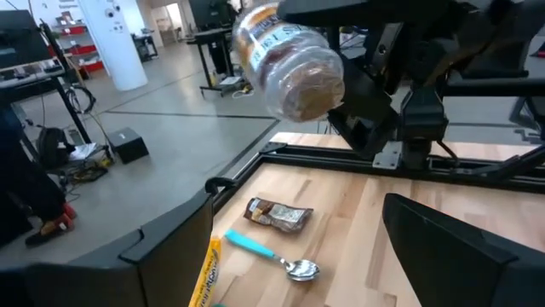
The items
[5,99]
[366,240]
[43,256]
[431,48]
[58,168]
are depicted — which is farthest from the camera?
[58,168]

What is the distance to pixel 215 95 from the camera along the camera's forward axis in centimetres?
432.5

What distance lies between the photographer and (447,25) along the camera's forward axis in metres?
0.150

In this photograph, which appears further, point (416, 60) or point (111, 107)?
point (111, 107)

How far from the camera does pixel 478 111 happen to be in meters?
2.447

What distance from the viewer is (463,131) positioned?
2.178 meters

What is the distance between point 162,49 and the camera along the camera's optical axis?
5.834m

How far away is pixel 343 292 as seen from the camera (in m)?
0.385

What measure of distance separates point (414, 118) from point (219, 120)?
3045 millimetres

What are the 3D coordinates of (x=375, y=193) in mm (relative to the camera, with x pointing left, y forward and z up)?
(-203, 557, -75)

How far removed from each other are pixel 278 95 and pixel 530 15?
0.179 m

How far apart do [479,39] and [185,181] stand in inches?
91.04

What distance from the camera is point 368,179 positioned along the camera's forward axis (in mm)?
601

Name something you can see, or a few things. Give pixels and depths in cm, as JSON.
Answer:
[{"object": "teal spoon", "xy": [272, 257], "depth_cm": 44.8}, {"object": "brown packet", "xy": [278, 214], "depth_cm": 53.1}]

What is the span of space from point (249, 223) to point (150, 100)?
14.783 feet

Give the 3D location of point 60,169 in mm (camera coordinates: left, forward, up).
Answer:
(1884, 2401, -115)

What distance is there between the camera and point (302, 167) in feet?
2.251

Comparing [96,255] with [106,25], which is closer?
[96,255]
